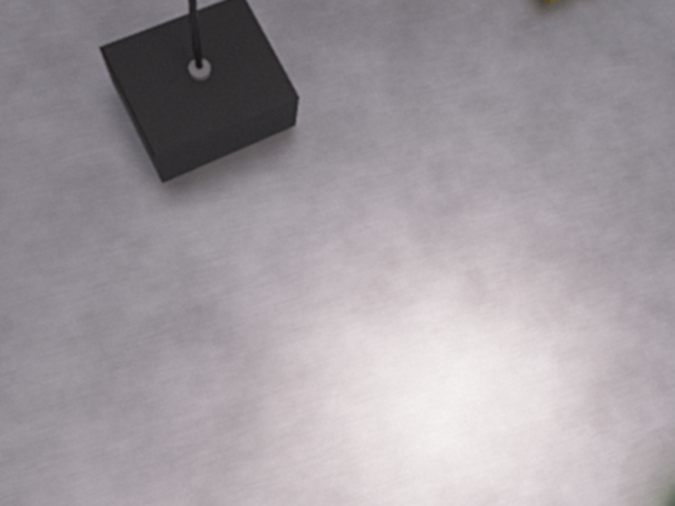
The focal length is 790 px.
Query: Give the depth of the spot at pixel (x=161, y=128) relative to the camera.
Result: 0.559 metres
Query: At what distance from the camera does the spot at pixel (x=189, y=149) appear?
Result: 0.571 metres
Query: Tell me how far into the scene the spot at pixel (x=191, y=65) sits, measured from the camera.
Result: 0.568 metres
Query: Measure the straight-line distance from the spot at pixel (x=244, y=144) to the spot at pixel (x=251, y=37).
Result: 0.081 metres
